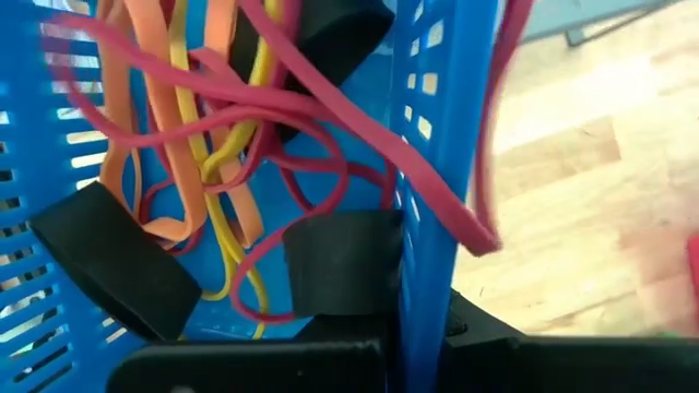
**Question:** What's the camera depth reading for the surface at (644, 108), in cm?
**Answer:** The surface at (644, 108) lies at roughly 36cm from the camera.

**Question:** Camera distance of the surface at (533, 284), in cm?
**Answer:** From the lens, the surface at (533, 284) is about 37cm away.

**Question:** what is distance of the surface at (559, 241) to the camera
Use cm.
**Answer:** The distance between the lens and the surface at (559, 241) is 37cm.

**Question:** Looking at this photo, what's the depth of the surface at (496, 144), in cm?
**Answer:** The z-distance from the camera to the surface at (496, 144) is 35cm.

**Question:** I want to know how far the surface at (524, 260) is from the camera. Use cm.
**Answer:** The surface at (524, 260) lies at roughly 37cm from the camera.

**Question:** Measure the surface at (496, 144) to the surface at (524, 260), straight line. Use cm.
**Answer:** Measured in 3D, the distance from the surface at (496, 144) to the surface at (524, 260) is 12cm.

